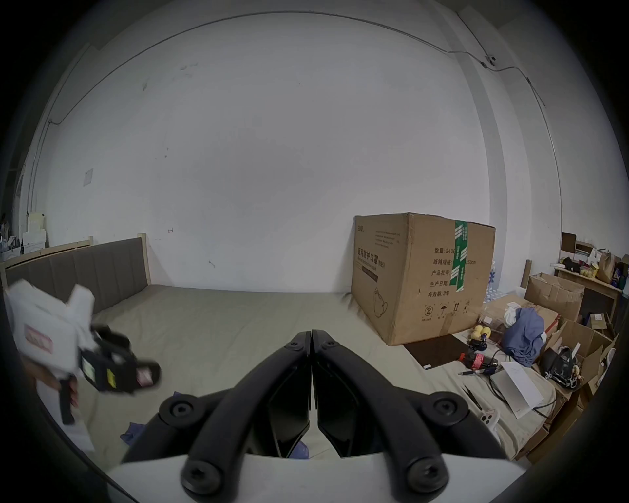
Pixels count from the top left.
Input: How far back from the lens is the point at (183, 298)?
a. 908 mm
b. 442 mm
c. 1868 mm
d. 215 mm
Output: a.
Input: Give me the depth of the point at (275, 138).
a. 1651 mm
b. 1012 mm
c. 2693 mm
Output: b.
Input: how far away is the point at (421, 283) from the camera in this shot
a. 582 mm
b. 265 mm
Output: a.
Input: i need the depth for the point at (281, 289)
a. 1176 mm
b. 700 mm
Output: a.
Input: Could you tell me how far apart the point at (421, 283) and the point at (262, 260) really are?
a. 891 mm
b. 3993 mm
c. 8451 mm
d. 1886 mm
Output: a.
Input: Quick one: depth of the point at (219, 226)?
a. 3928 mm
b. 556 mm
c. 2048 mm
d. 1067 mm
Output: d.
